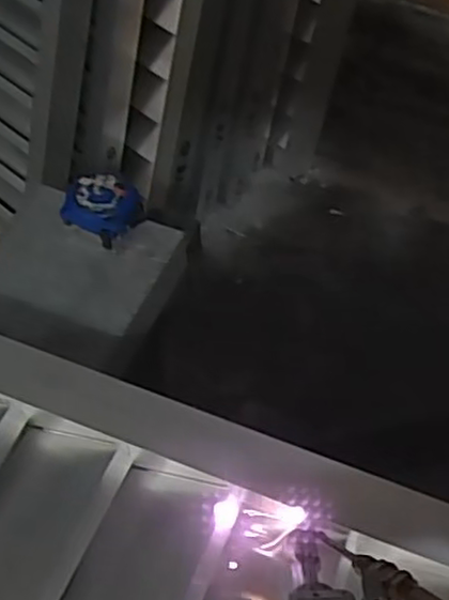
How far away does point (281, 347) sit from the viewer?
1358mm

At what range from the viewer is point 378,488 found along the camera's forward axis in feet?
1.478

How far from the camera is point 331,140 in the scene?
1.619m

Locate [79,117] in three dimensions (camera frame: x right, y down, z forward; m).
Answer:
(-0.254, -0.320, 1.362)

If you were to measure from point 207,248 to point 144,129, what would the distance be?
258mm

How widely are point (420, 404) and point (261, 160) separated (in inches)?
24.20

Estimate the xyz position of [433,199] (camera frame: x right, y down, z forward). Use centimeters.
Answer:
(42.9, -20.5, 152.5)

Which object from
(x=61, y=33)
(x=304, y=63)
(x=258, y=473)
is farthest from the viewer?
(x=304, y=63)

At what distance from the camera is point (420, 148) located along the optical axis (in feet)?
5.291

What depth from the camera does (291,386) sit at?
1309mm

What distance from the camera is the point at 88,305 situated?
628mm

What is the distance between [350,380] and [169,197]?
47.1 cm

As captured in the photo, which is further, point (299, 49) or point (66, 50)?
point (299, 49)

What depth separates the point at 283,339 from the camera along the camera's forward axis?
136.9 centimetres

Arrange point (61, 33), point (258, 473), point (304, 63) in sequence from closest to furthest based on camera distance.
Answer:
point (258, 473) < point (61, 33) < point (304, 63)

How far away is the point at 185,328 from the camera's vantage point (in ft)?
4.429

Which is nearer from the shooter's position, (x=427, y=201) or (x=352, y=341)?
(x=352, y=341)

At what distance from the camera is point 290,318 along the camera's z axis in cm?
139.7

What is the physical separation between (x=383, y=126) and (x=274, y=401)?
704 mm

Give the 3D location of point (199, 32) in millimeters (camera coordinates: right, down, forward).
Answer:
(-39, -430, 1249)

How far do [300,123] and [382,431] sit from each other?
2.208 feet

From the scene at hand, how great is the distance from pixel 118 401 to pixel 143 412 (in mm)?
19

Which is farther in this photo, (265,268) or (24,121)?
(265,268)
